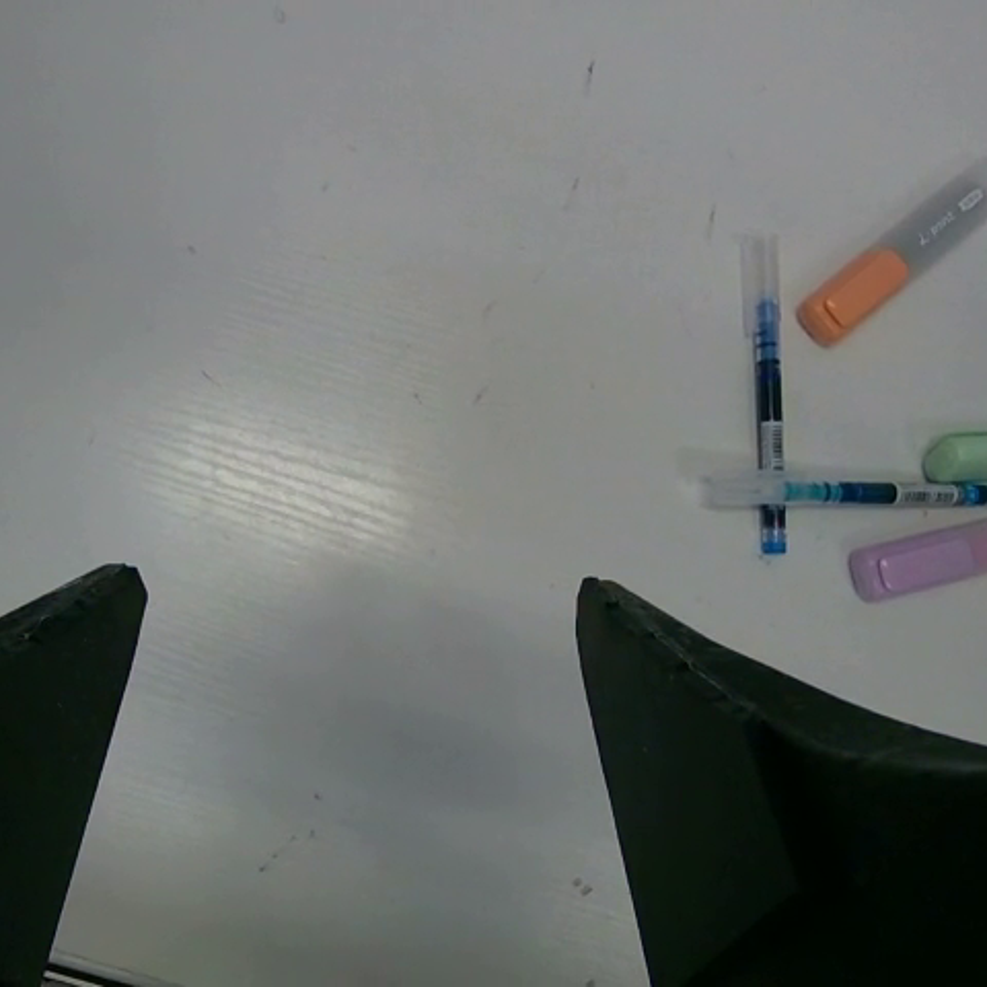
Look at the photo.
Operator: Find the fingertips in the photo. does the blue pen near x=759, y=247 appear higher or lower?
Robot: The blue pen near x=759, y=247 is higher in the photo.
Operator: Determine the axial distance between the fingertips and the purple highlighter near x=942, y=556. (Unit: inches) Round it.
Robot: That'd be 5 inches.
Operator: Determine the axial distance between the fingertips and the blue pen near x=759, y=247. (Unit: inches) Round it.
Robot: That'd be 9 inches.
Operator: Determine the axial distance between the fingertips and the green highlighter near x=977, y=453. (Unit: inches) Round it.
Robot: That'd be 6 inches.
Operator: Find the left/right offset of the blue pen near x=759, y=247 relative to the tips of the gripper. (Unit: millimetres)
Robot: 172 millimetres to the right.
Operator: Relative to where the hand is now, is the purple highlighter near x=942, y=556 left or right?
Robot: right
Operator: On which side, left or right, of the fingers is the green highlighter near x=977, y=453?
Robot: Right, no doubt.
